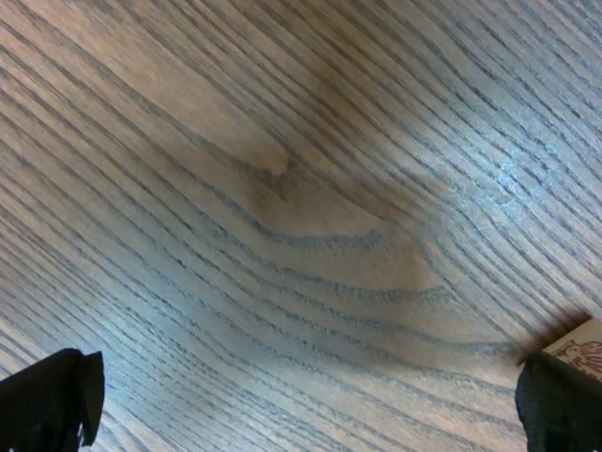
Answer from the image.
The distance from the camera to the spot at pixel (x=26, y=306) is 16 cm.
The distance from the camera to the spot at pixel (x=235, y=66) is 13 cm.
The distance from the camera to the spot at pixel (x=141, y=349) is 16 cm.
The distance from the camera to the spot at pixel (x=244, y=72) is 13 cm.
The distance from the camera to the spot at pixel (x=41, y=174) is 15 cm.
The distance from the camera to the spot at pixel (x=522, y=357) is 15 cm.
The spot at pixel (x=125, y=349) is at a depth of 16 cm.
